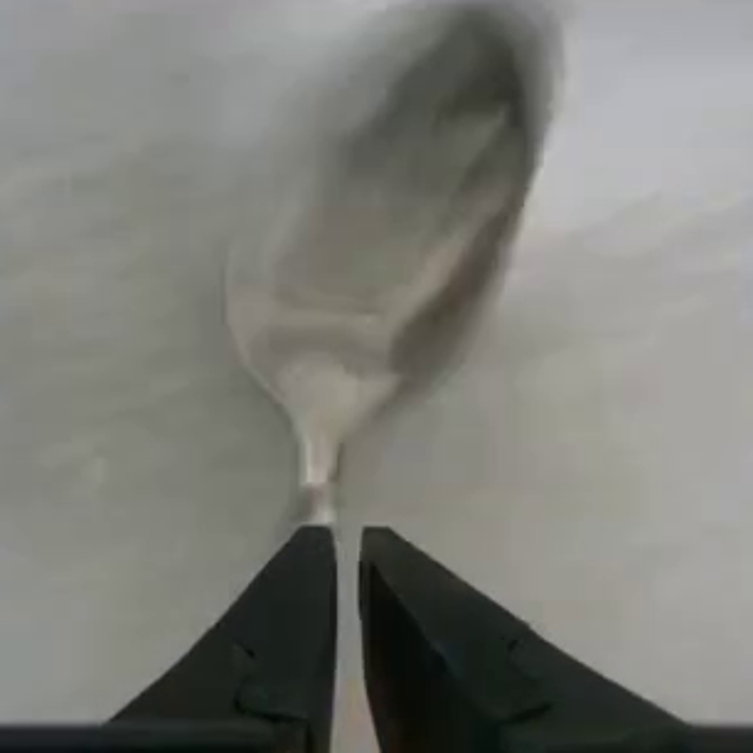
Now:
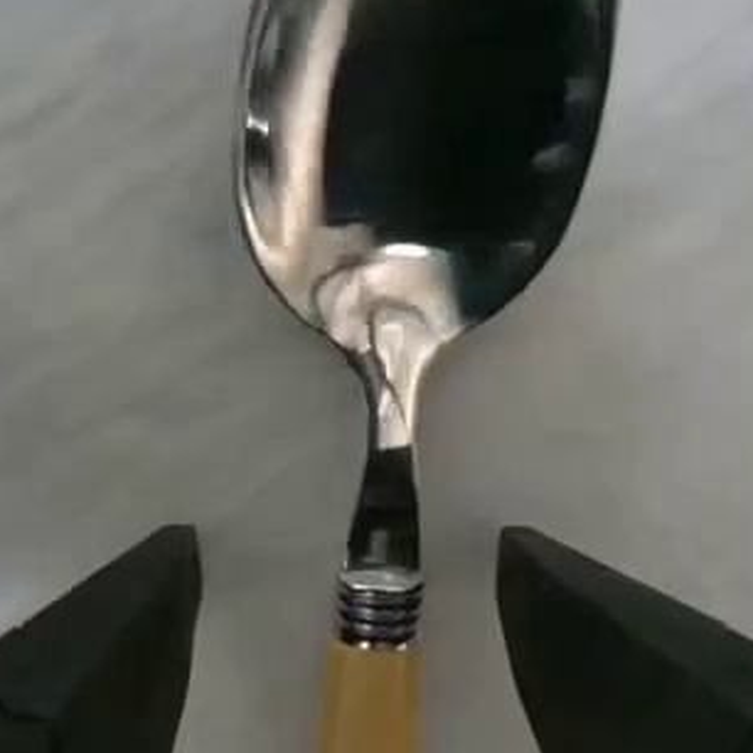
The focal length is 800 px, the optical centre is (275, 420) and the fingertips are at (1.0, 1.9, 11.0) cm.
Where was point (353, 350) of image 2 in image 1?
[289, 406]
